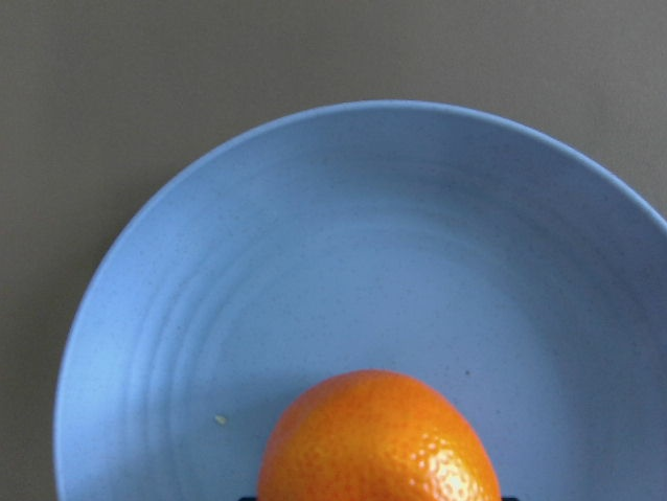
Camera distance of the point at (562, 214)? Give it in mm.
161

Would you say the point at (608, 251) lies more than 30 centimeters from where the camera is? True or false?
False.

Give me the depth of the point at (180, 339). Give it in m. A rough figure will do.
0.19

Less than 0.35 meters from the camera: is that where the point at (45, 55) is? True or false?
True.

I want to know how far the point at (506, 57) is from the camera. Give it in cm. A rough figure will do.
18

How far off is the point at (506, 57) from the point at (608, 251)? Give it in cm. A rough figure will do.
8

